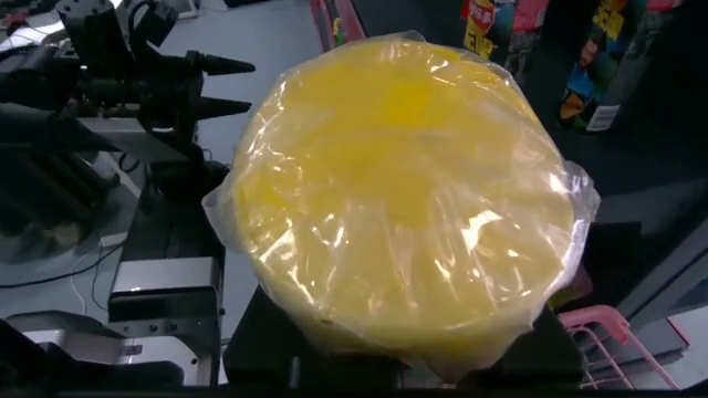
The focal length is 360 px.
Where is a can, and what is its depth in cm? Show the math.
Position in the image: (631, 21)
Edges: (583, 43), (642, 74)
Span in pixels = sqrt((642 - 583)^2 + (74 - 43)^2) = 67 px
Actual span ≈ 6.1 cm
Depth = focal length * actual span / span in pixels = 360 * 6.1 / 67 = 32.8 cm
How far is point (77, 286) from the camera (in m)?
1.458
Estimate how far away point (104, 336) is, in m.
0.446
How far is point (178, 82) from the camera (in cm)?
46.0
